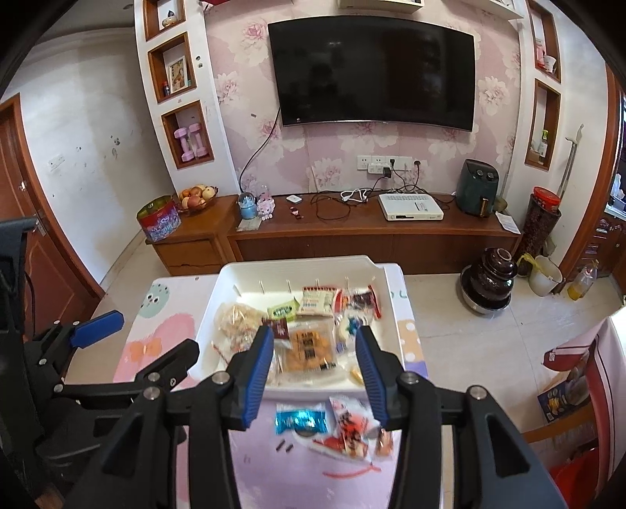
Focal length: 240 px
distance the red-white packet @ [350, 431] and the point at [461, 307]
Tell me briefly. 122.4 centimeters or so.
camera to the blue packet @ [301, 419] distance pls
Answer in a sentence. I'd estimate 30.3 centimeters.
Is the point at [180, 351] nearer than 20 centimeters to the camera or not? Yes.
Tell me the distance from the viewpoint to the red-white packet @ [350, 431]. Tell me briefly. About 24.8 centimeters.
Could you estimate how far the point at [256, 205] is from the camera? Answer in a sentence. Its depth is about 132.4 centimeters.
